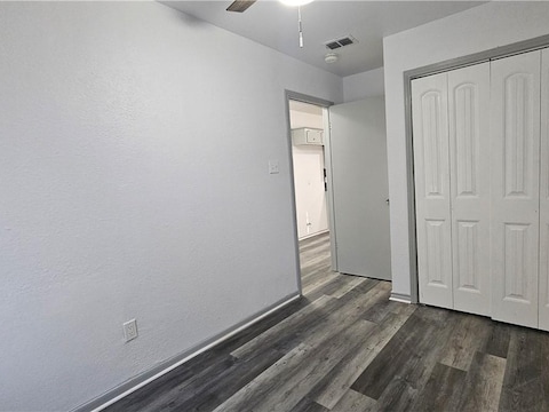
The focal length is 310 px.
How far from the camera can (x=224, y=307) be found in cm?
251

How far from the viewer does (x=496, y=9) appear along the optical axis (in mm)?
2031

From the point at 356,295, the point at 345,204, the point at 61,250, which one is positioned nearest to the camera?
the point at 61,250

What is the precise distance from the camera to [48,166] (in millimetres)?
1703

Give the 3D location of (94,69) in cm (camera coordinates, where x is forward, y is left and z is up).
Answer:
(185, 100, 77)

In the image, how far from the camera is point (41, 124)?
1686mm

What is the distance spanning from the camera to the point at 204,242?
7.79 ft

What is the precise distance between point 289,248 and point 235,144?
1.15 meters

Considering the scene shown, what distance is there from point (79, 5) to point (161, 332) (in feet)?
6.53

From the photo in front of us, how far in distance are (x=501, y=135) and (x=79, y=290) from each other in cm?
291

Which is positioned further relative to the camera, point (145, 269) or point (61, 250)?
point (145, 269)

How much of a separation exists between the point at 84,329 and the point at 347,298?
214 centimetres

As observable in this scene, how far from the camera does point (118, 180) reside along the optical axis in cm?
195

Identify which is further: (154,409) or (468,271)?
(468,271)

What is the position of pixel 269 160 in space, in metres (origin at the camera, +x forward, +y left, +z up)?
(2.84, 0.03, 0.41)

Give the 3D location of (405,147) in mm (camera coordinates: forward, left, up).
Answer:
(2579, -1153, 515)

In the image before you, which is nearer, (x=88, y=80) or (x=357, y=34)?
(x=88, y=80)

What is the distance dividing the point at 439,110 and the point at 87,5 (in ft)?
8.08

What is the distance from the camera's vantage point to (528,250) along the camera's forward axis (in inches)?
80.7

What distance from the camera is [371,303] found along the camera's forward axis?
2.81m

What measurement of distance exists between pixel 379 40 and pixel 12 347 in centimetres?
324

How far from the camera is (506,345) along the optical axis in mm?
1951

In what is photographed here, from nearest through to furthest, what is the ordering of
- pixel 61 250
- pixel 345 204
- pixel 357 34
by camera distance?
pixel 61 250, pixel 357 34, pixel 345 204
